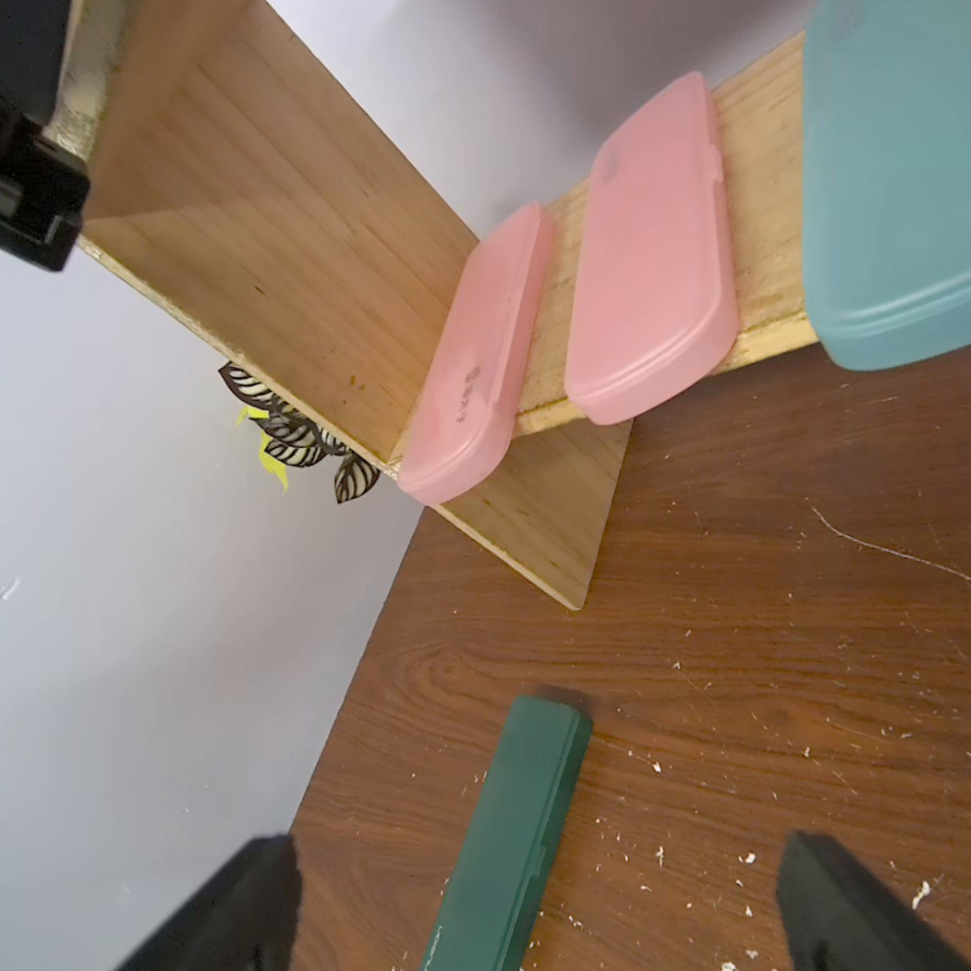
(1) How much should the claw move across and up or down to aim at the green case at pixel (487, 916) (cm)?
Solution: left: 2.1 cm and down: 32.5 cm
(2) fingertips to the pink case at pixel (462, 427) under 54 cm?
Solution: yes
(3) In gripper-forward terms, how far away is the green case at pixel (487, 916) from the tips (cm)?
Solution: 20.3 cm
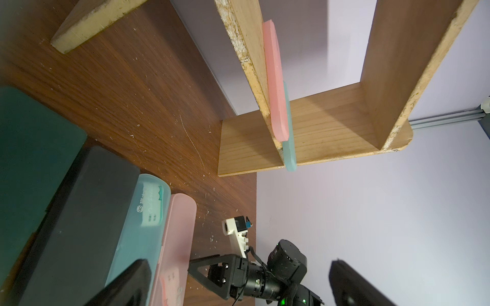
(4) How much should the claw move across and up or down to aim at the pink case at pixel (171, 275) (cm)?
Solution: left: 13.2 cm and down: 21.2 cm
(5) In gripper-forward terms, how far away is the pink case at pixel (171, 275) from the tips (cm)?
Solution: 12.9 cm
